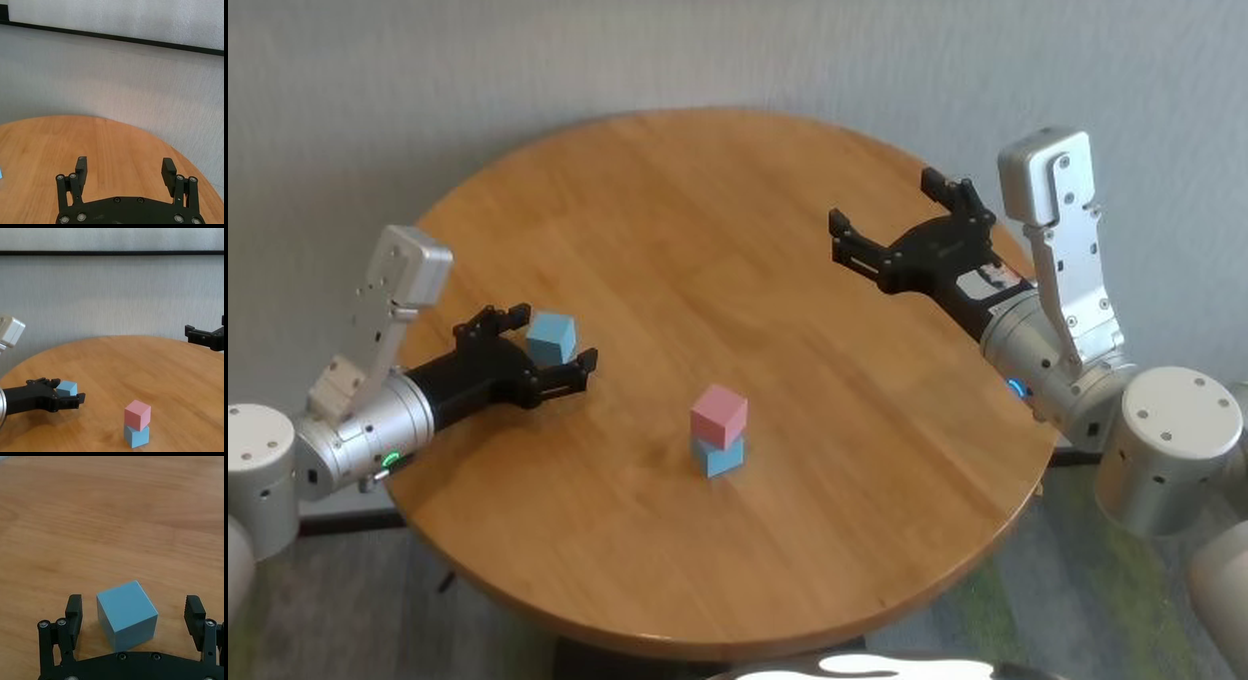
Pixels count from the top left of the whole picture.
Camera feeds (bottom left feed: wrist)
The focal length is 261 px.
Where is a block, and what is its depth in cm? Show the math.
Location: (126, 614)
Edges: (115, 587), (140, 644)
Apparent size = √((140 − 115)² + (644 − 587)²) = 62 px
Real size ≈ 4.1 cm
Distance = focal length × real size / apparent size = 261 × 4.1 / 62 = 17.3 cm
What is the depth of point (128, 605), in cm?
16.4
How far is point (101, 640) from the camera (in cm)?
17.8
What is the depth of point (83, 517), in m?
0.284
